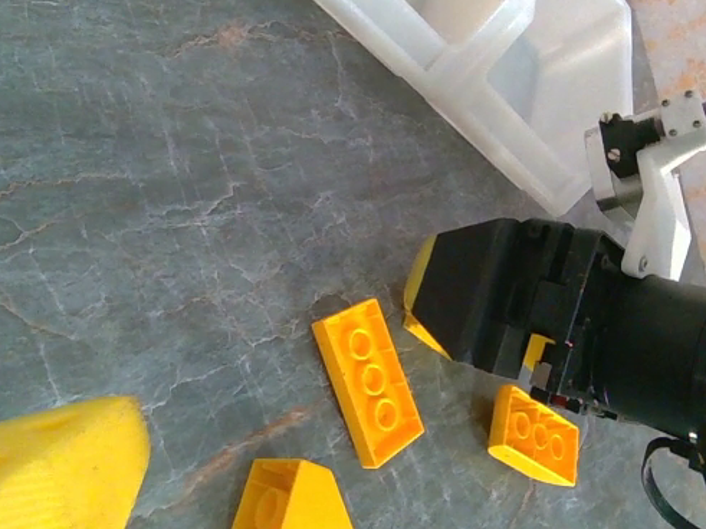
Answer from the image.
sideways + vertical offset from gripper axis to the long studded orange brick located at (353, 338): left: 2.8 cm and down: 8.0 cm
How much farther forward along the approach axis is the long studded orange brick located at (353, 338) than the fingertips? 12.4 cm
